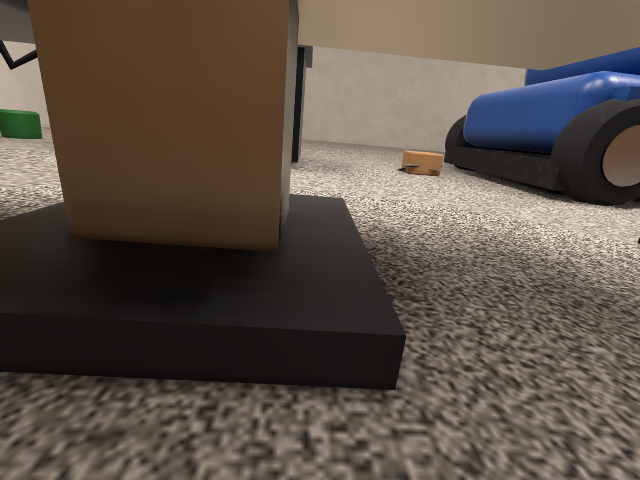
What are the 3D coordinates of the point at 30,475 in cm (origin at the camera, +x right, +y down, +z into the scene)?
(-24.4, 19.8, 26.8)

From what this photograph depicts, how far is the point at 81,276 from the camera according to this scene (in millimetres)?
430

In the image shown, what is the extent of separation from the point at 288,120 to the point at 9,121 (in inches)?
127.99

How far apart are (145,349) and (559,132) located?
2559mm

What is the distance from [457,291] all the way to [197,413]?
1.761 ft

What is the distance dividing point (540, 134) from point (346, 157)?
2.001 m

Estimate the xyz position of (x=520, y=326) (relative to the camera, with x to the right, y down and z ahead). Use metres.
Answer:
(0.351, 0.152, 0.557)

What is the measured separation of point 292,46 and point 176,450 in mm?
614

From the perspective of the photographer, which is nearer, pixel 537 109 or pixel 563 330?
pixel 563 330

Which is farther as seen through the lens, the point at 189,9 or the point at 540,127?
the point at 540,127

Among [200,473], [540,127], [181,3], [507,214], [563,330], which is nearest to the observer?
[200,473]

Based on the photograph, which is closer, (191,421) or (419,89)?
(191,421)

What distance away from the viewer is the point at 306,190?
62.41 inches

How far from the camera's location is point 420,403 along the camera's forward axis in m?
0.377

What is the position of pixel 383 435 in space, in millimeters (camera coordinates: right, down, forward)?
(66, 204, 332)

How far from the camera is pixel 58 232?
1.873ft

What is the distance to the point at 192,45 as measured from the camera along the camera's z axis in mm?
463

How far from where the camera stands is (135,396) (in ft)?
1.153

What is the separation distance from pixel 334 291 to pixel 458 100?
9.020 metres

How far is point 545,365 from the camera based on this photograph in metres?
0.463

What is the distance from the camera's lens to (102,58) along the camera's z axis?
18.32 inches

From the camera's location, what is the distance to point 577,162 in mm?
1836

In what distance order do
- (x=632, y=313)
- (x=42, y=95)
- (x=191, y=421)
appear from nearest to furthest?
1. (x=191, y=421)
2. (x=632, y=313)
3. (x=42, y=95)
